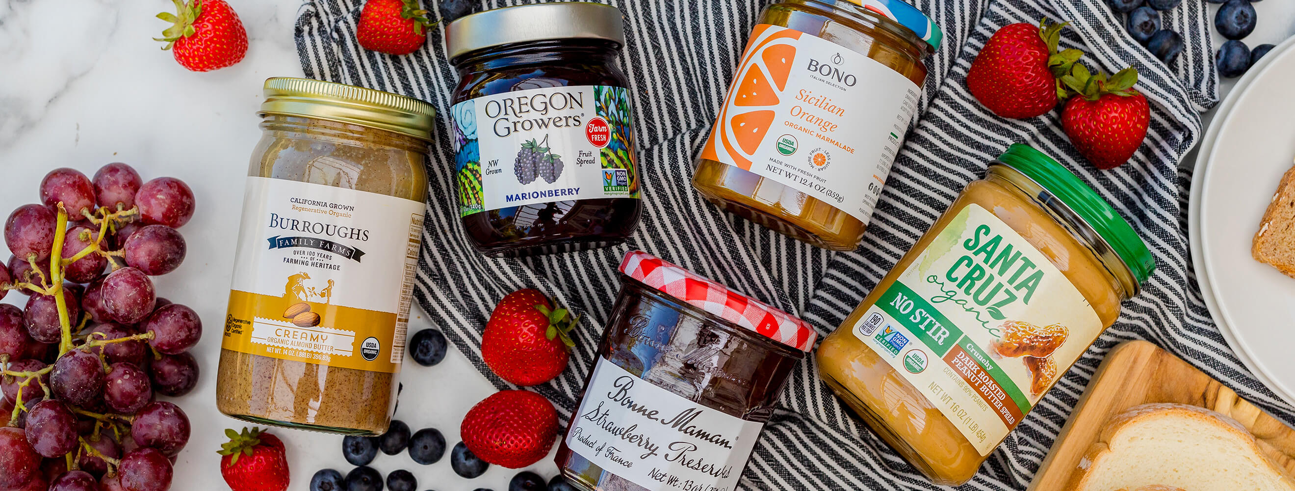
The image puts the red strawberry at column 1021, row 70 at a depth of 14.7 in.
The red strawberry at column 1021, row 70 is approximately 1.6 in in width.
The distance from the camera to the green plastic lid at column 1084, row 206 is 13.0 in.
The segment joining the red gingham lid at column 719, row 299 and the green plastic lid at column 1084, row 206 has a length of 5.4 in.
